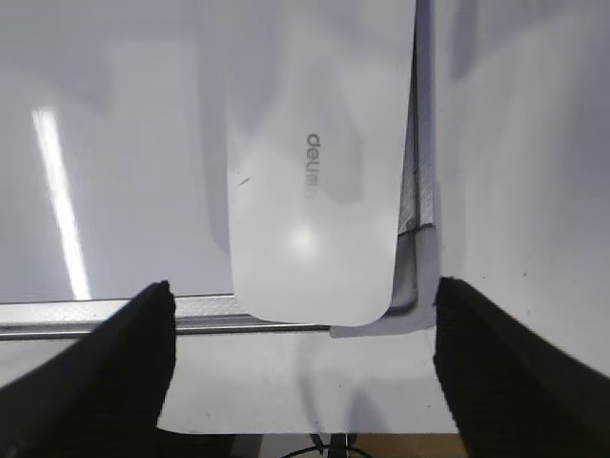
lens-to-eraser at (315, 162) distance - 16.8 cm
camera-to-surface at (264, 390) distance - 24.0 cm
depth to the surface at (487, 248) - 20.7 cm
